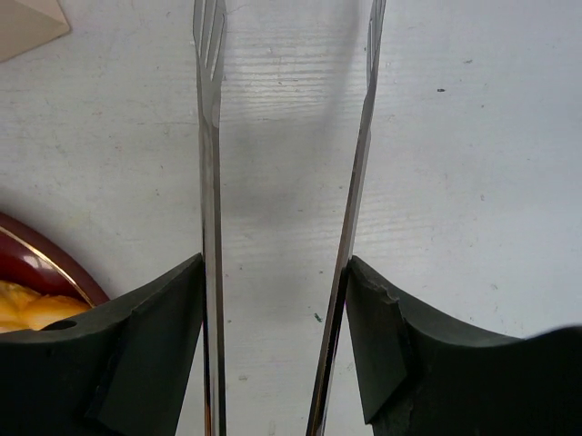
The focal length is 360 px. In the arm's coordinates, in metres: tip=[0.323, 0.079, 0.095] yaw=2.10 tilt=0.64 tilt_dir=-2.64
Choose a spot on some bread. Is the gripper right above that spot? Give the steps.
Bread: at (25, 309)
Where the gripper would land: (279, 218)
Offset right in the picture ≈ -0.158 m
Offset up in the picture ≈ -0.054 m
Picture right, in the arm's axes = (cos(yaw), sin(yaw)) = (cos(2.10), sin(2.10)) = (-0.505, 0.863)
Picture up, in the arm's axes = (-sin(yaw), cos(yaw)) = (-0.863, -0.505)
Move = offset right × picture right + offset up × picture up = -0.158 × (-0.505, 0.863) + (-0.054) × (-0.863, -0.505) = (0.126, -0.109) m
Goal = tip + move = (0.323, 0.079) + (0.126, -0.109) = (0.449, -0.030) m
Distance to move = √(0.126² + (-0.109)²) = 0.167 m
Lined up (within 0.02 m)? 0.167 ≥ 0.02, so no
